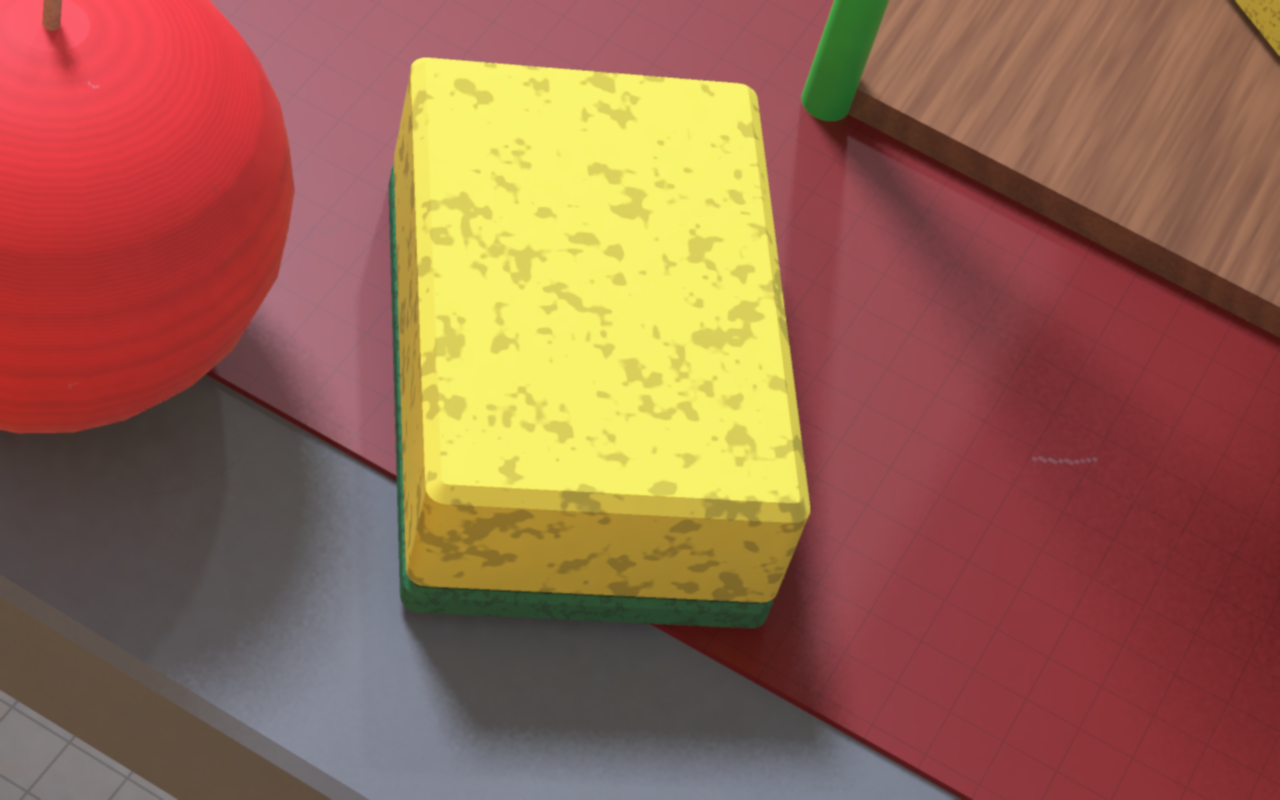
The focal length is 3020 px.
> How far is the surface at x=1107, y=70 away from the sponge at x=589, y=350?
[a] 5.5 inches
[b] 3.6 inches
[a]
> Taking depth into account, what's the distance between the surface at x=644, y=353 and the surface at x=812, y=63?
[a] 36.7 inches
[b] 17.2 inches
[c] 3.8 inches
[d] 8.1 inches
[c]
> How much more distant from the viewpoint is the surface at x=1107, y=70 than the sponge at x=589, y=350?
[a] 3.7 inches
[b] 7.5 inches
[a]
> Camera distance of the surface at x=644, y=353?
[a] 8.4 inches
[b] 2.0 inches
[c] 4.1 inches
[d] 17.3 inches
[d]
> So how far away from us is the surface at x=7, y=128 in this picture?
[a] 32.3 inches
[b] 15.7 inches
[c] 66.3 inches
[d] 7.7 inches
[b]
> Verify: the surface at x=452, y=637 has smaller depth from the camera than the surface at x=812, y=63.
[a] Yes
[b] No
[a]
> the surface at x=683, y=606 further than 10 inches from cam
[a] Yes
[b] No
[a]
